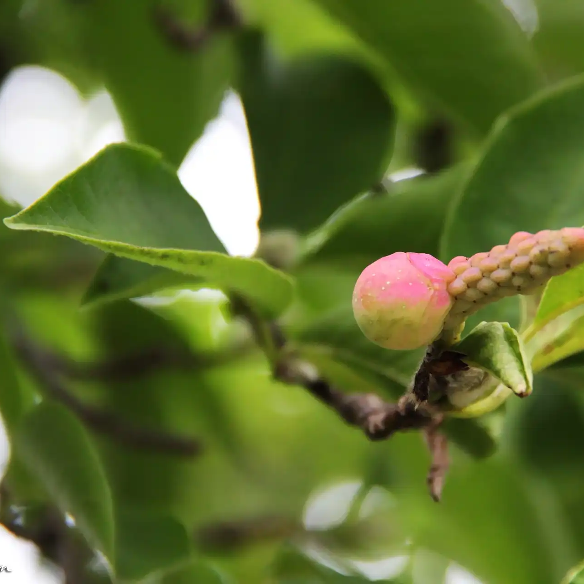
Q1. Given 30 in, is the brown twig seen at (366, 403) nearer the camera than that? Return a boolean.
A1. True

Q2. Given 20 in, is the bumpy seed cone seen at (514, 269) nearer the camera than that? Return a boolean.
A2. True

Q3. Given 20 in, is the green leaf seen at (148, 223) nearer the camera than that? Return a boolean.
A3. True

